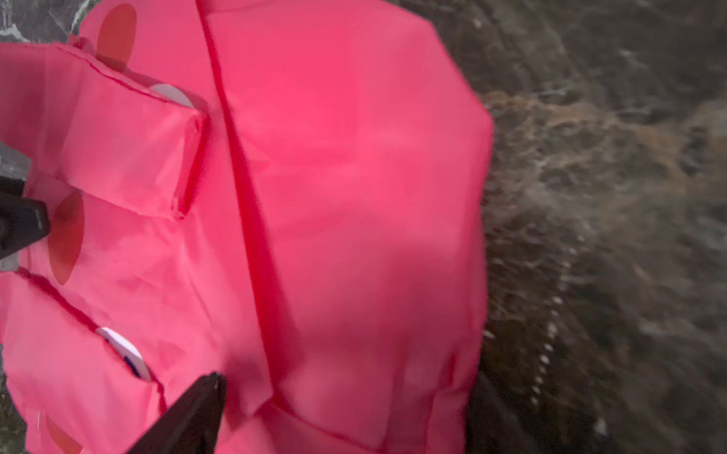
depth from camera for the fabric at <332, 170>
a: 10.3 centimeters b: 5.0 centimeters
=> a
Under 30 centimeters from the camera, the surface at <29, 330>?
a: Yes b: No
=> a
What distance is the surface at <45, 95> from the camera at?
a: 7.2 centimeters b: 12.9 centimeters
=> b
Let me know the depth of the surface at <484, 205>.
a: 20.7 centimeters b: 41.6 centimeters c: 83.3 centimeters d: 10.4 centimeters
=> d
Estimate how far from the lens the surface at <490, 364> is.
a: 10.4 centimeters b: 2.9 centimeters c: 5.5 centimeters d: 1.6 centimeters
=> a
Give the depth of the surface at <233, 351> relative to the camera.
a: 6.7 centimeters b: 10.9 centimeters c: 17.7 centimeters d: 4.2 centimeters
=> b
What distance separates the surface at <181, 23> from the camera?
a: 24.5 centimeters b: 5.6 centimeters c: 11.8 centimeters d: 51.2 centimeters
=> c
